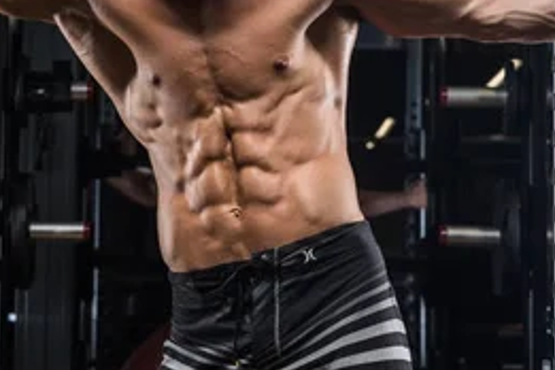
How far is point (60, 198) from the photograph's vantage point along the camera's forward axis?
3428 millimetres

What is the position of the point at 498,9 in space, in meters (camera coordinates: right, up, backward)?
(0.33, 0.27, -1.95)

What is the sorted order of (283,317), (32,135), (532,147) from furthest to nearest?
(32,135) → (532,147) → (283,317)

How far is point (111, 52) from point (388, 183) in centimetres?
213

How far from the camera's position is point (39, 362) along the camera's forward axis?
347 centimetres

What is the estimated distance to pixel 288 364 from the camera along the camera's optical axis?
183cm

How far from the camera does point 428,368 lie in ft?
12.2

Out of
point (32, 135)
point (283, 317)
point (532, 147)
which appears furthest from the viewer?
point (32, 135)

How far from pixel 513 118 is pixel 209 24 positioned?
143 cm

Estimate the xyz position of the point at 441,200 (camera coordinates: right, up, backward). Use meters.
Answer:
(0.44, -0.04, -3.46)

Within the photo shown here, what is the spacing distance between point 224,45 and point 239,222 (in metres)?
0.26

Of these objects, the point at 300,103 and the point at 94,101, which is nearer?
the point at 300,103

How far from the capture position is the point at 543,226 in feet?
9.46

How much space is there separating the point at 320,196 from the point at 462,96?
1.35 metres

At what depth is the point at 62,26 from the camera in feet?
6.46

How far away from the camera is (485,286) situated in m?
4.08

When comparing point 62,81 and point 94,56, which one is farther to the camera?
point 62,81

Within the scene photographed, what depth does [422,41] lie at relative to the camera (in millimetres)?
3525

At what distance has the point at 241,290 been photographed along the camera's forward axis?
1841 mm

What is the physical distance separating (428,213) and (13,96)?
1.19 metres

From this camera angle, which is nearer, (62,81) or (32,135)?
(62,81)

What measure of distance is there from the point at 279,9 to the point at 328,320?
457 millimetres

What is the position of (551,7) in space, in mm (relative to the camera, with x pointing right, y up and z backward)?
(412, 268, -1941)
